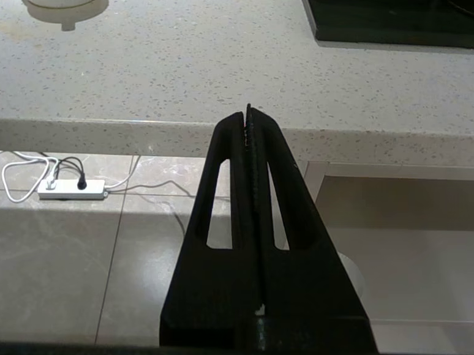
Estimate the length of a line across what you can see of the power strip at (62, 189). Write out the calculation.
Actual size ≈ 22.0 cm
Endpoints: (37, 189), (104, 189)
Size in pixels = 104 - 37 = 67 px
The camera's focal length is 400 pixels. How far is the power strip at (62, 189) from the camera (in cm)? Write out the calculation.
Depth = focal length × actual size / size in pixels = 400 × 22.0 / 67 = 131.3 cm
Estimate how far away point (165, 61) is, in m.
0.377
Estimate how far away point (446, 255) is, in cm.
66.2
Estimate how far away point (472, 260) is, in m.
0.660
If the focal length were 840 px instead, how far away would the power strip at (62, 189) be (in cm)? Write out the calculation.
Depth = focal length × actual size / size in pixels = 840 × 22.0 / 67 = 275.8 cm
